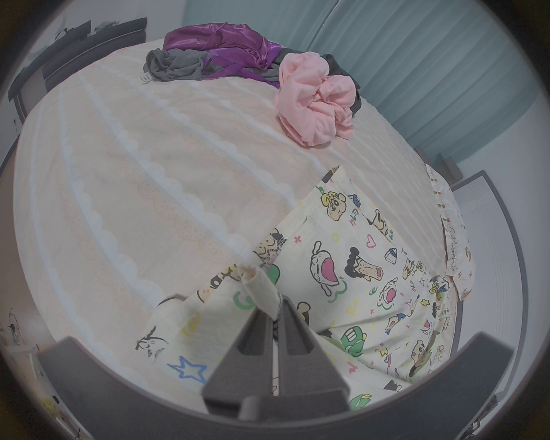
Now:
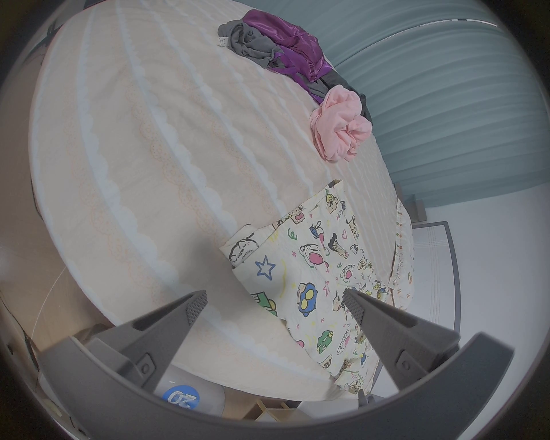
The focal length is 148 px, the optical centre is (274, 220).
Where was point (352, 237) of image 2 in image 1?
[384, 239]
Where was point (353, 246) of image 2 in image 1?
[389, 252]
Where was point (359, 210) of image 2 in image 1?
[385, 196]
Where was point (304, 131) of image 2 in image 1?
[266, 124]
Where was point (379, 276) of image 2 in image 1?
[435, 270]
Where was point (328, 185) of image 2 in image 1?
[322, 180]
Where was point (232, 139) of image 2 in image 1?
[148, 177]
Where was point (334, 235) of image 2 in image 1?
[353, 249]
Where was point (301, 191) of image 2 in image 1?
[272, 207]
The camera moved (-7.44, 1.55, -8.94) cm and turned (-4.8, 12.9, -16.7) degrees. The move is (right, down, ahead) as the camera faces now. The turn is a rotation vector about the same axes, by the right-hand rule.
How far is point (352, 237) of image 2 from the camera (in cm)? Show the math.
Match in image 1: (384, 239)
Lens distortion: too large to triangulate
Depth ~ 33.2 cm
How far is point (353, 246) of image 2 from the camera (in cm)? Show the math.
Match in image 1: (389, 252)
Lens distortion: too large to triangulate
Depth ~ 33.3 cm
